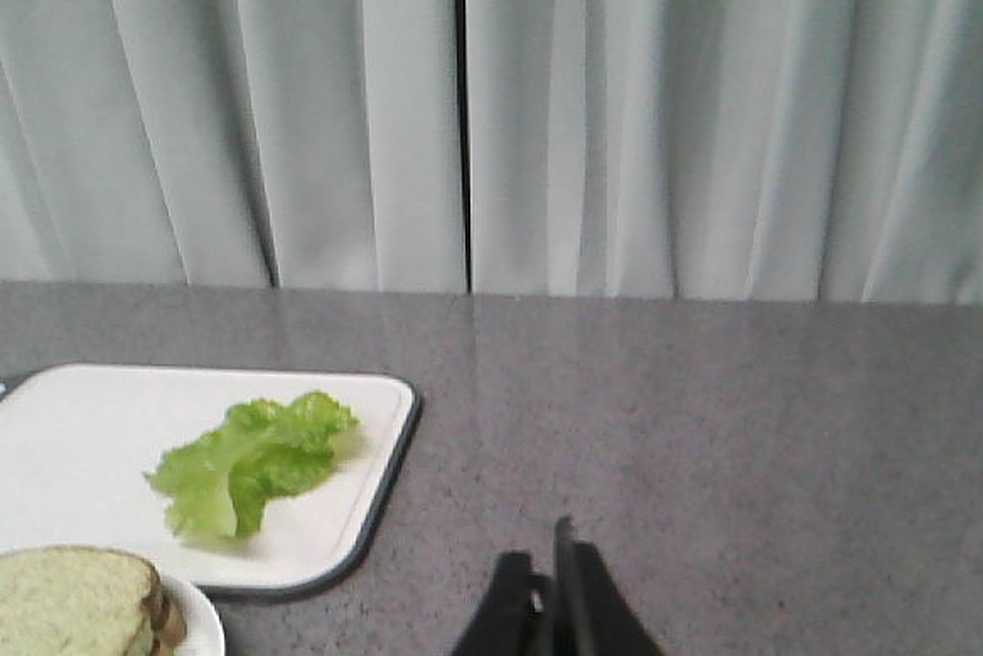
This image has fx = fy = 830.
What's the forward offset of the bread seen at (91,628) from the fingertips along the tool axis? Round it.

Roughly 22 cm

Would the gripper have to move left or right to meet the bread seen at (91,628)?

Left

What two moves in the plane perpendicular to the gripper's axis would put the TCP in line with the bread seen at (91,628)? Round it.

Left: 21 cm; down: 17 cm

